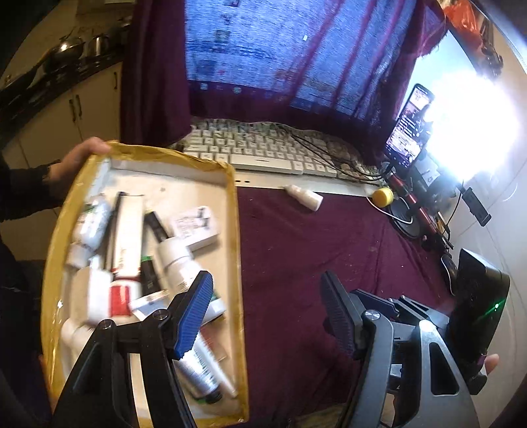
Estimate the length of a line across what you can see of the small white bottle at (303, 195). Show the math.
Physical span ≈ 6.5 cm
Edges: (285, 185), (320, 205)
Span in the image = √((320 - 285)² + (205 - 185)²) = 40 px
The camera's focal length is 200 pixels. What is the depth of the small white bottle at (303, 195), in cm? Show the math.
Depth = focal length · physical span / span in the image = 200 · 6.5 / 40 = 32.5 cm
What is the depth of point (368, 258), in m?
0.29
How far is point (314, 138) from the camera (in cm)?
39.2
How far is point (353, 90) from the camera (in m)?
0.30
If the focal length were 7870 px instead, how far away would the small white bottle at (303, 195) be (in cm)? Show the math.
Depth = focal length · physical span / span in the image = 7870 · 6.5 / 40 = 1278.9 cm
